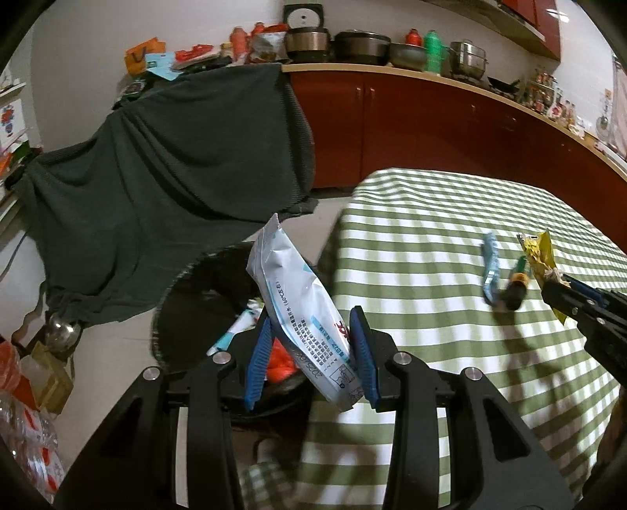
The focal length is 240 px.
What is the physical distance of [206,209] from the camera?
4.011 feet

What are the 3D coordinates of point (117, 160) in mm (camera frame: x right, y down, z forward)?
(-1069, -508, 915)

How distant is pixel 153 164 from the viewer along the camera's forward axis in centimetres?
101.1

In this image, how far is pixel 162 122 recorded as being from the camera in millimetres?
915

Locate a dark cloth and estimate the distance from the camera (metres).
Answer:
[165,165], 1.037 metres

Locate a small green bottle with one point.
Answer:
[517,285]

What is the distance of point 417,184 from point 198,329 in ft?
1.343

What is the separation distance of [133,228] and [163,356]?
115.0 cm

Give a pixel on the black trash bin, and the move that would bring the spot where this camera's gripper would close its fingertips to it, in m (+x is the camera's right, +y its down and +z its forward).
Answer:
[184, 298], offset (-0.177, 0.027, 0.163)

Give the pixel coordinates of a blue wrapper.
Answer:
(491, 271)

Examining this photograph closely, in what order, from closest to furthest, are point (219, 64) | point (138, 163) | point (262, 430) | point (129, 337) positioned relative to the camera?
1. point (262, 430)
2. point (129, 337)
3. point (219, 64)
4. point (138, 163)

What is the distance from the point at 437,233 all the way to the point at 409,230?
0.034 metres

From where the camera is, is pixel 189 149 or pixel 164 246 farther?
pixel 164 246

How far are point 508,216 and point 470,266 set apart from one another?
0.194 metres

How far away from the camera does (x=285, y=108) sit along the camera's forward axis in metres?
0.996

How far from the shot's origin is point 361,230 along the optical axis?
0.253 metres

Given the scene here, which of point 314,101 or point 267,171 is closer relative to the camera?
point 314,101

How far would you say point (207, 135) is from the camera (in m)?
1.007

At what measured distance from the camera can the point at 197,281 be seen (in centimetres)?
31.4

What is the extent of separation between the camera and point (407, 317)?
0.574ft

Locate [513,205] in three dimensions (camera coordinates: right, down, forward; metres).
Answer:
(0.374, -0.090, 0.333)
